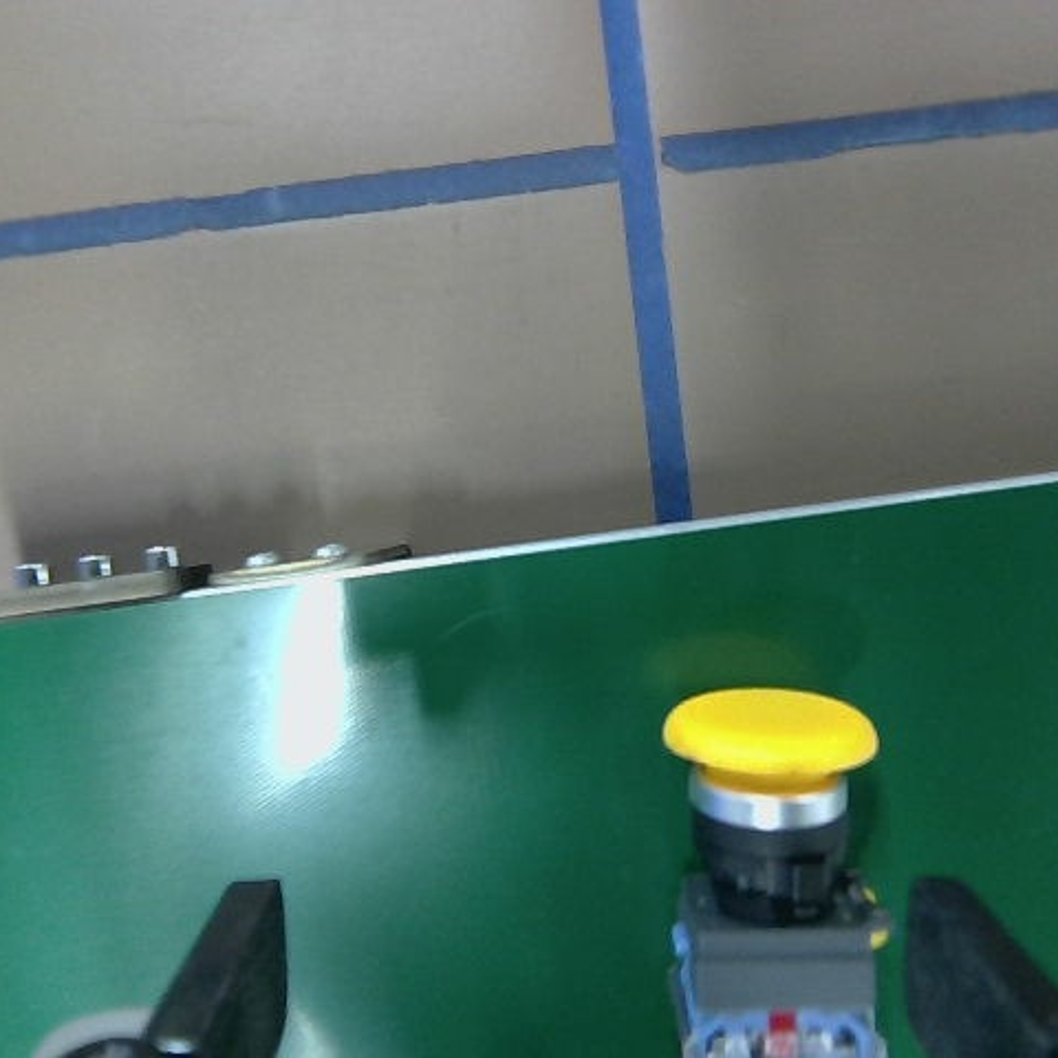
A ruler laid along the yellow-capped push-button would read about 4 cm.
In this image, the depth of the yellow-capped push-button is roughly 20 cm.
